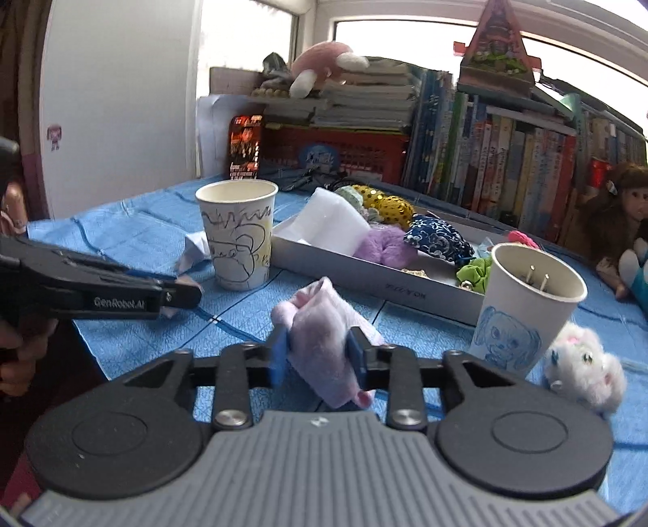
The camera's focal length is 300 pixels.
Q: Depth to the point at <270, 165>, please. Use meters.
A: Around 0.701 m.
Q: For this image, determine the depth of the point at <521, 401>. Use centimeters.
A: Around 5.3 cm.
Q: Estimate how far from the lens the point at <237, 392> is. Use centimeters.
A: Around 6.7 cm.
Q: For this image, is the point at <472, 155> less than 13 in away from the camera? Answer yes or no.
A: No.
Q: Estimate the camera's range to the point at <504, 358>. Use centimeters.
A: Around 16.7 cm.
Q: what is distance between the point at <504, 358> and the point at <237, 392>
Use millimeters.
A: Around 178 mm.
